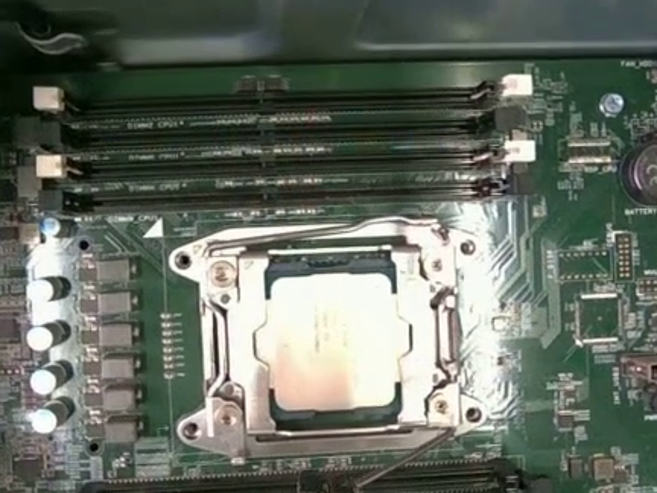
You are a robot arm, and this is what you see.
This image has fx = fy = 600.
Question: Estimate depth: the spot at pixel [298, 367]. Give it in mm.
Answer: 190

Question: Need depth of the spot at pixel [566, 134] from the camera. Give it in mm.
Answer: 209

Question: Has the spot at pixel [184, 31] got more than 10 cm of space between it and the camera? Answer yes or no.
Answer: Yes.

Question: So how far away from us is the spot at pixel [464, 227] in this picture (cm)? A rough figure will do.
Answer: 20

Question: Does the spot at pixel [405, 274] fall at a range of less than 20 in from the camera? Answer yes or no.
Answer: Yes.

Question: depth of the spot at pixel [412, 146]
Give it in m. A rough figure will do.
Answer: 0.20

